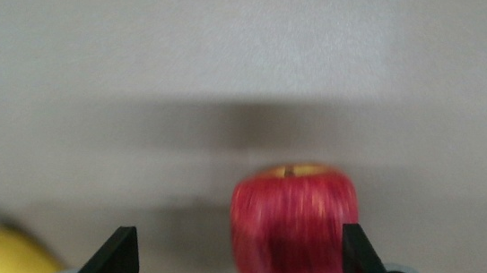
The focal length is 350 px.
Question: Which way in the image should the banana @ x=5, y=264 be dragged so it ends up nearer the apple @ x=294, y=233, right or left?
Answer: right

Question: If your gaze crosses the photo side to side and lands on the apple @ x=294, y=233 later than the banana @ x=5, y=264, which edge is it heading toward, left or right?
Answer: right

